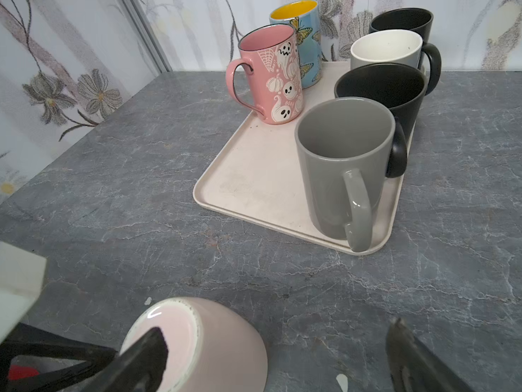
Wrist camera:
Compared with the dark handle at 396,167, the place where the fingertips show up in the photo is lower.
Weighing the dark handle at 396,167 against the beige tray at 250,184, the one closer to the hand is the dark handle.
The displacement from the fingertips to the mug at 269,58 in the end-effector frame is 0.3 cm left, 10.7 cm up and 32.6 cm forward.
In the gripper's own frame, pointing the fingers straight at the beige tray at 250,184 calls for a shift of 3.1 cm left and 4.6 cm down.
